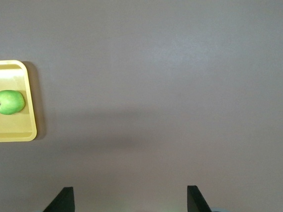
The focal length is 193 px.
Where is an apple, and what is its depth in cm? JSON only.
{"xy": [7, 101], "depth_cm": 57.5}
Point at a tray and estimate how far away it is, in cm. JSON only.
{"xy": [13, 134], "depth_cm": 66.1}
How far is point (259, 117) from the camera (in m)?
0.622
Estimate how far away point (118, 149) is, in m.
0.669
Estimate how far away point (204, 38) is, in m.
0.578
